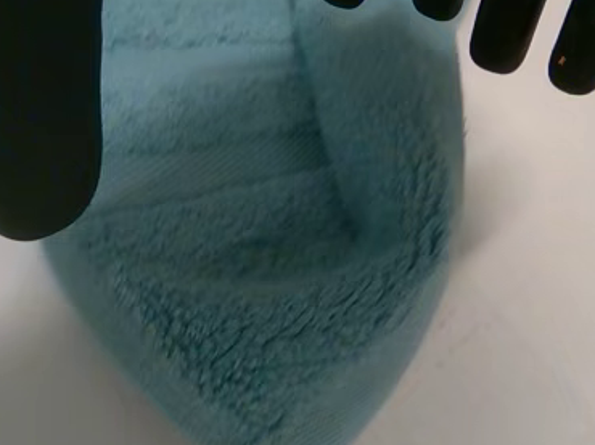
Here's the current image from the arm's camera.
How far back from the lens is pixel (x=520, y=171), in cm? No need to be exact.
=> 24 centimetres.
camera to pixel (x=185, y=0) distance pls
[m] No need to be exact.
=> 0.19 metres.
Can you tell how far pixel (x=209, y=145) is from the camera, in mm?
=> 167 millimetres.
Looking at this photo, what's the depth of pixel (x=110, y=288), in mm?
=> 140 millimetres.
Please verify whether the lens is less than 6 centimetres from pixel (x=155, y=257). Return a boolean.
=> False
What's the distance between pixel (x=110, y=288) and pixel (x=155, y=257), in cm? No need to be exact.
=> 1 centimetre.
